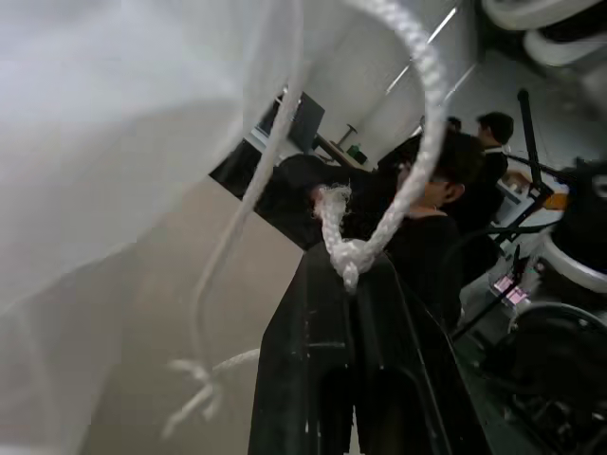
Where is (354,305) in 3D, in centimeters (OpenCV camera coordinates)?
(0.9, 1.4, 6.7)

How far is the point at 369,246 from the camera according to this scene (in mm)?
71

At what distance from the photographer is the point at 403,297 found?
0.064m

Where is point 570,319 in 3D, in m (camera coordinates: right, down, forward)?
(0.157, 0.054, 0.218)

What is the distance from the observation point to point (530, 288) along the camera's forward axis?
0.789 ft

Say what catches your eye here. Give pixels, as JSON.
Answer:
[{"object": "white cord", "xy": [433, 121]}]

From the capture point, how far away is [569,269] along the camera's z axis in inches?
8.73

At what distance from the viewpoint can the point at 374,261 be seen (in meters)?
0.071

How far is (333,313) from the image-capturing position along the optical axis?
0.066 meters

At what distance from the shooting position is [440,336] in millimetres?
61

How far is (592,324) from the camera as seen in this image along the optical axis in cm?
21.1
